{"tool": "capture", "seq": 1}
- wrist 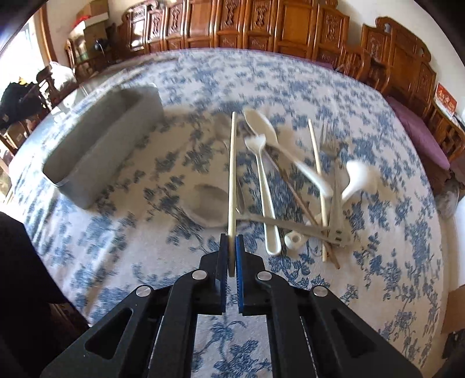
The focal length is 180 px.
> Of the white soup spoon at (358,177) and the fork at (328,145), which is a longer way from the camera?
the fork
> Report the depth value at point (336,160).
207 mm
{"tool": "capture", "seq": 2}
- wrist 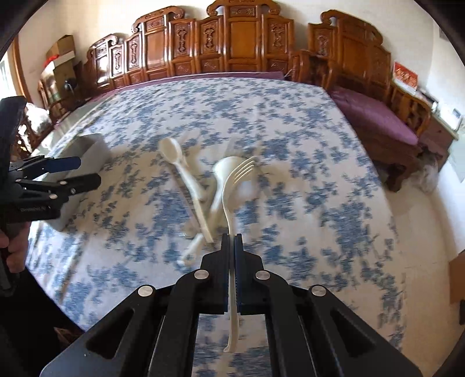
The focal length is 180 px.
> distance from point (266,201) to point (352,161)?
195 mm
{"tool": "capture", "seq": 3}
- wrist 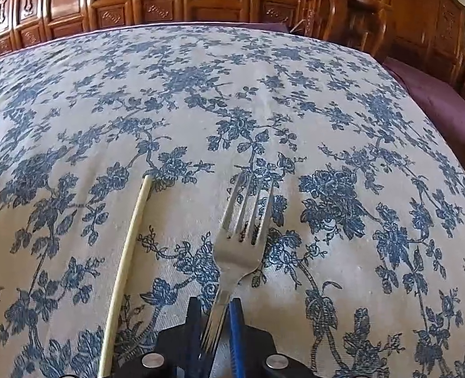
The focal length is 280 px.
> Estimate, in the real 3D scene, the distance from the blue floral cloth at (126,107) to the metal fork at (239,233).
177 mm
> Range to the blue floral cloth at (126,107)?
248 mm
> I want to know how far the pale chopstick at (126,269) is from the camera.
133 mm
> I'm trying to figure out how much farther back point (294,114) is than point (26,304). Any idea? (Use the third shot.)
142 mm
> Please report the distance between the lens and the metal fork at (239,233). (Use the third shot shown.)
153 mm
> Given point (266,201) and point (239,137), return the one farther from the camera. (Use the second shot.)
point (239,137)
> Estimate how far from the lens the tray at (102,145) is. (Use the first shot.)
162 mm
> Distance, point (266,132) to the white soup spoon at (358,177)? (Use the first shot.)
126 mm
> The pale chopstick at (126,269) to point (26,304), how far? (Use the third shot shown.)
64 mm
